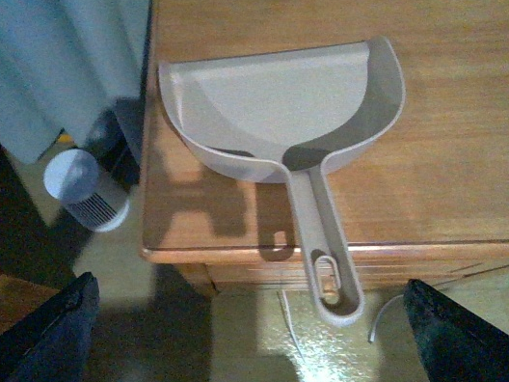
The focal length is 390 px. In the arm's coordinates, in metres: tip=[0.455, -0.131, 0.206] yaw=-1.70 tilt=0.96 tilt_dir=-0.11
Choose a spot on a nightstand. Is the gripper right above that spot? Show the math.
Nightstand: pixel (448, 98)
Where the gripper would land: (222, 375)
Gap right in the picture ≈ 0.221 m
Gap up in the picture ≈ 0.244 m
Picture right, in the arm's axes = (cos(yaw), sin(yaw)) = (cos(-1.70), sin(-1.70)) = (-0.129, -0.992)
Picture up, in the arm's axes = (-sin(yaw), cos(yaw)) = (0.992, -0.129)
Move = gap right * picture right + gap up * picture up = 0.221 * (-0.129, -0.992) + 0.244 * (0.992, -0.129) = (0.214, -0.251) m
Goal = tip + move = (0.455, -0.131) + (0.214, -0.251) = (0.669, -0.382) m
Length of the move = sqrt(0.214^2 + (-0.251)^2) = 0.330 m
Lined up (within 0.02 m)? 0.330 >= 0.02, so no
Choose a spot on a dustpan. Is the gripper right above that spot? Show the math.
Dustpan: pixel (284, 107)
Where the gripper would land: (222, 375)
Gap right in the picture ≈ 0.058 m
Gap up in the picture ≈ 0.240 m
Picture right, in the arm's axes = (cos(yaw), sin(yaw)) = (cos(-1.70), sin(-1.70)) = (-0.129, -0.992)
Picture up, in the arm's axes = (-sin(yaw), cos(yaw)) = (0.992, -0.129)
Move = gap right * picture right + gap up * picture up = 0.058 * (-0.129, -0.992) + 0.240 * (0.992, -0.129) = (0.231, -0.088) m
Goal = tip + move = (0.455, -0.131) + (0.231, -0.088) = (0.686, -0.219) m
Length of the move = sqrt(0.231^2 + (-0.088)^2) = 0.247 m
Lined up (within 0.02 m)? 0.247 >= 0.02, so no
